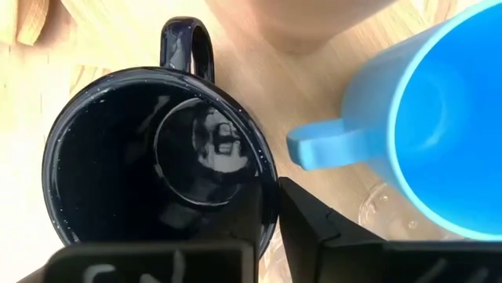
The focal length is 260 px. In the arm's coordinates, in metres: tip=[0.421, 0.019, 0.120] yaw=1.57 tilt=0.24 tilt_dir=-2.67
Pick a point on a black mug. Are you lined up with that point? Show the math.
Black mug: pixel (158, 148)
Spot straight below the gripper: (276, 152)
Gap right in the picture ≈ -0.067 m
Gap up in the picture ≈ 0.010 m
Picture right, in the arm's axes = (cos(yaw), sin(yaw)) = (cos(1.57), sin(1.57)) = (0.001, 1.000)
Picture up, in the arm's axes = (-sin(yaw), cos(yaw)) = (-1.000, 0.001)
Move = gap right × picture right + gap up × picture up = -0.067 × (0.001, 1.000) + 0.010 × (-1.000, 0.001) = (-0.010, -0.067) m
New position = tip + move = (0.421, 0.019) + (-0.010, -0.067) = (0.411, -0.048) m
Distance to move = √((-0.010)² + (-0.067)²) = 0.068 m
Lined up (within 0.02 m)? 0.068 ≥ 0.02, so no
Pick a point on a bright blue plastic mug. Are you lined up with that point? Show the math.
Bright blue plastic mug: pixel (419, 125)
Spot straight below the gripper: (276, 152)
Gap right in the picture ≈ 0.094 m
Gap up in the picture ≈ 0.022 m
Picture right, in the arm's axes = (cos(yaw), sin(yaw)) = (cos(1.57), sin(1.57)) = (0.001, 1.000)
Picture up, in the arm's axes = (-sin(yaw), cos(yaw)) = (-1.000, 0.001)
Move = gap right × picture right + gap up × picture up = 0.094 × (0.001, 1.000) + 0.022 × (-1.000, 0.001) = (-0.022, 0.094) m
New position = tip + move = (0.421, 0.019) + (-0.022, 0.094) = (0.399, 0.113) m
Distance to move = √((-0.022)² + 0.094²) = 0.097 m
Lined up (within 0.02 m)? 0.097 ≥ 0.02, so no
